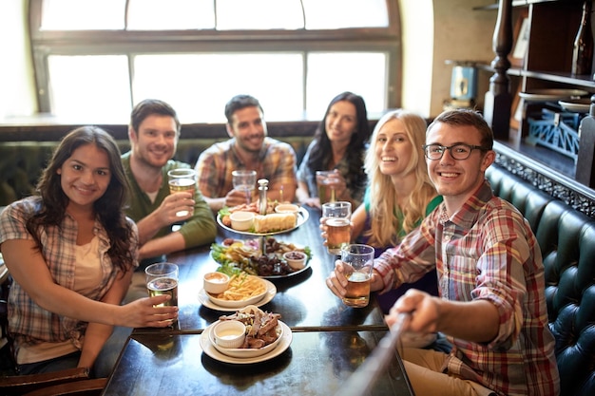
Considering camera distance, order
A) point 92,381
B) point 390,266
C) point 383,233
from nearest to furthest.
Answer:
point 92,381, point 390,266, point 383,233

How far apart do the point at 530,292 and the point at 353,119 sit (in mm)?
1864

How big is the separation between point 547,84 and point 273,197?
1.66 meters

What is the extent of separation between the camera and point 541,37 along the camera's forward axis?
3.09 metres

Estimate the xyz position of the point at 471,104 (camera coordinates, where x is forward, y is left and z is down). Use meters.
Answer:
(3.93, -1.22, -0.65)

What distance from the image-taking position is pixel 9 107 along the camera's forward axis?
13.7 feet

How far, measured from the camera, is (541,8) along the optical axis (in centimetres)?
306

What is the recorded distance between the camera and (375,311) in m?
1.85

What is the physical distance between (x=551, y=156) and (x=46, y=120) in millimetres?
3416

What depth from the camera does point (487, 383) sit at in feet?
5.73

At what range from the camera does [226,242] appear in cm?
246

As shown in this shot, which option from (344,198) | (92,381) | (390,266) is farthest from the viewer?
(344,198)

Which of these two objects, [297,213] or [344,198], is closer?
[297,213]

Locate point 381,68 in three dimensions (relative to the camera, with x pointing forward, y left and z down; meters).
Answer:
(4.68, -0.70, -1.08)

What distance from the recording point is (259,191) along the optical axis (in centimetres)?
222

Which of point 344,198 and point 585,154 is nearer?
point 585,154

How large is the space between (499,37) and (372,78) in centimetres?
168

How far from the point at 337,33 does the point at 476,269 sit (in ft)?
10.5

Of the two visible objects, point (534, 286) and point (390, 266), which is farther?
point (390, 266)

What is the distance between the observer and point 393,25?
14.8 feet

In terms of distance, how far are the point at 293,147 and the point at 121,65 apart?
163cm

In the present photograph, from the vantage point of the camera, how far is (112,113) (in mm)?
4527

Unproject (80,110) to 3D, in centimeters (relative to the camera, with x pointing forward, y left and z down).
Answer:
(462, 179, -72)
